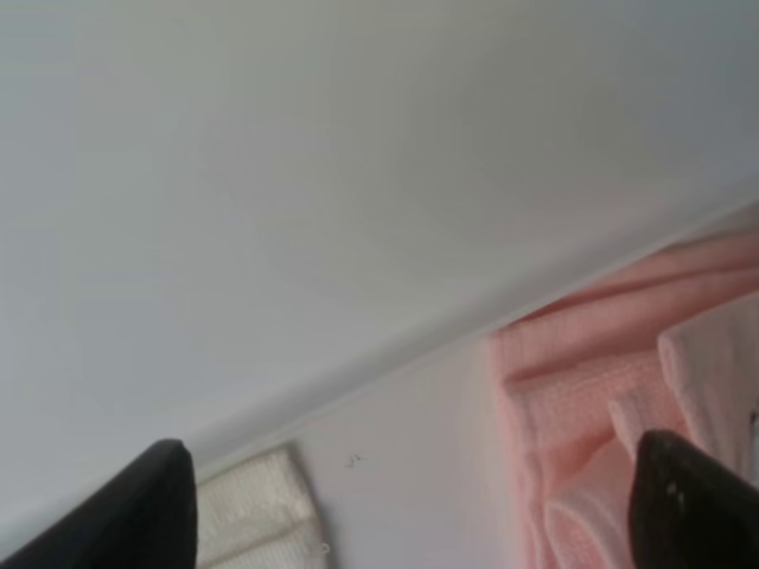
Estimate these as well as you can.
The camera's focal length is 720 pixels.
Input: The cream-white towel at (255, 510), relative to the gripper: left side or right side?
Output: Left, that's it.
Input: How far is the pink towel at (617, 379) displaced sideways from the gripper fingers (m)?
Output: Should be 0.068 meters right.
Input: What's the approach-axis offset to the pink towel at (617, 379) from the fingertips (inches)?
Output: Estimated 3.6 inches.
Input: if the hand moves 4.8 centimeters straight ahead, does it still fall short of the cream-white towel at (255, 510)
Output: Yes.
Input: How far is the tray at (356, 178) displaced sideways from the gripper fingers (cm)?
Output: Around 1.1 centimeters left.
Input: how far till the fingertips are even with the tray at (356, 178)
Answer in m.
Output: Close to 0.093 meters.
